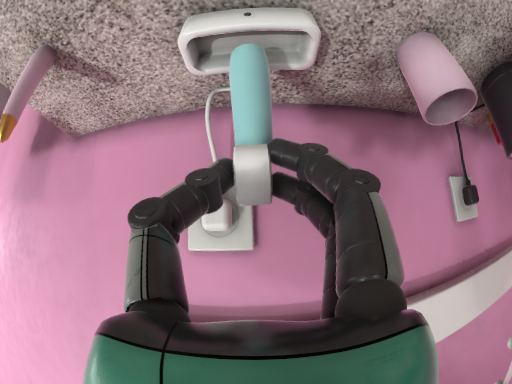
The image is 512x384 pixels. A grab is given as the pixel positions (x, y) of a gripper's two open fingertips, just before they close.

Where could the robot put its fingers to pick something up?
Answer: [[412, 102], [468, 71]]

